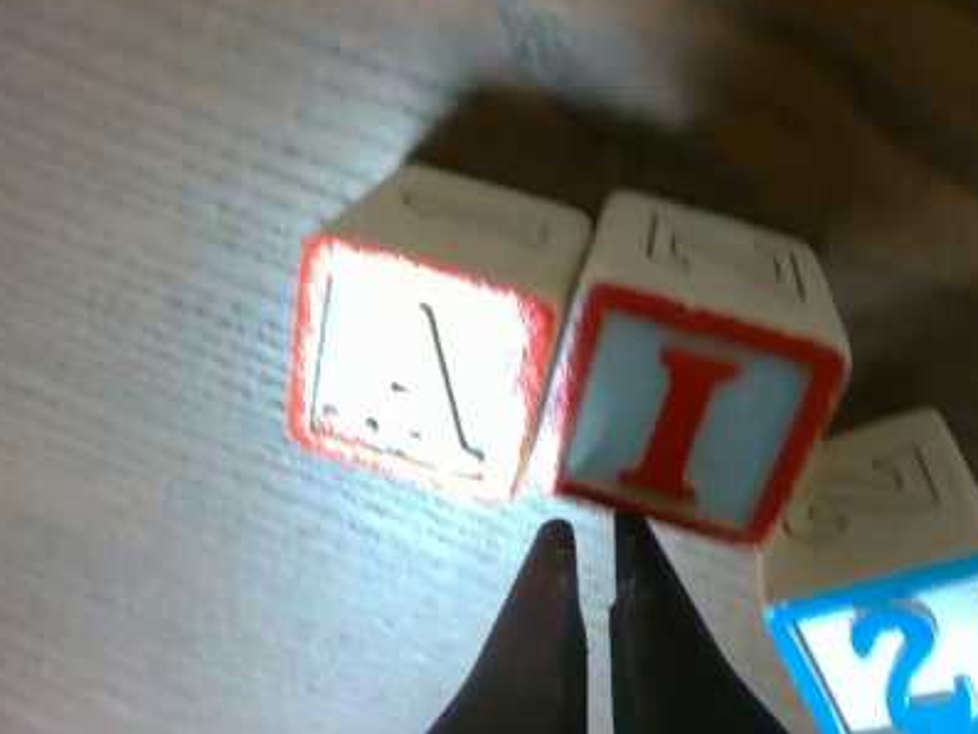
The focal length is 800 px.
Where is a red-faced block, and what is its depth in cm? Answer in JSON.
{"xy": [705, 353], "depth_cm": 8.4}
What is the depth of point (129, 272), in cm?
12.8
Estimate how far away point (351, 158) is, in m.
0.11
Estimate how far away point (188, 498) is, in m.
0.15
